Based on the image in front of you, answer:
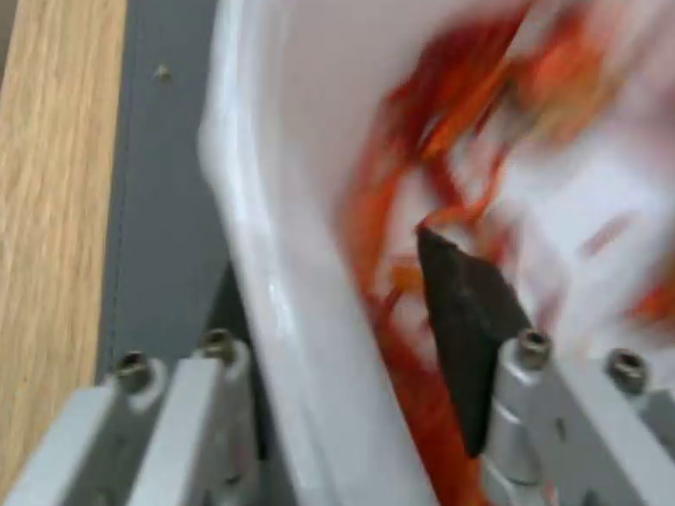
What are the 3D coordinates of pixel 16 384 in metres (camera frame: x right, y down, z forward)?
(-0.092, 0.028, 0.116)

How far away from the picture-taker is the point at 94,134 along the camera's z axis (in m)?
0.151

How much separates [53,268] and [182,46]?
0.290 feet

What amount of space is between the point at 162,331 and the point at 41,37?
0.100m

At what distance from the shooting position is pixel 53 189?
0.138 meters

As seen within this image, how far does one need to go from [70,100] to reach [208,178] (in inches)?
2.12

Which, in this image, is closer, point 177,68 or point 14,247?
point 14,247

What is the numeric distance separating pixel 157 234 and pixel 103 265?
0.019 meters

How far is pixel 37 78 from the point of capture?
5.86 inches

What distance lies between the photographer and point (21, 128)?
141 mm

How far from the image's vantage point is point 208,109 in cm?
17.2

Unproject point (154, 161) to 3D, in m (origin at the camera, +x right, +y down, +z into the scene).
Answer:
(-0.069, -0.026, 0.156)

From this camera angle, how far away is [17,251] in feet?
0.420

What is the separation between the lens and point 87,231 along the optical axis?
0.453 ft

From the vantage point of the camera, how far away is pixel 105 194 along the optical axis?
14.5 cm

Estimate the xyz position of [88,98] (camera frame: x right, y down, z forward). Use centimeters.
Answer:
(-9.4, -4.4, 15.4)

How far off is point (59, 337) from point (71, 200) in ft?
0.120

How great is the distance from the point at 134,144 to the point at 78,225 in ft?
0.102

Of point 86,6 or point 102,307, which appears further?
point 86,6

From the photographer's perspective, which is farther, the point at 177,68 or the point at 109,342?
the point at 177,68

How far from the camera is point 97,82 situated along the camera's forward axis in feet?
0.518
